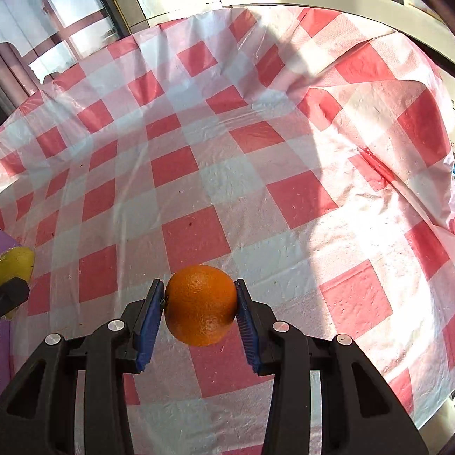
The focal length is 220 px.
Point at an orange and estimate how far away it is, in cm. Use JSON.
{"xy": [201, 297], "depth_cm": 9.7}
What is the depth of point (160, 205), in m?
0.233
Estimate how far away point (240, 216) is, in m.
0.199
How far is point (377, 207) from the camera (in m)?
0.160
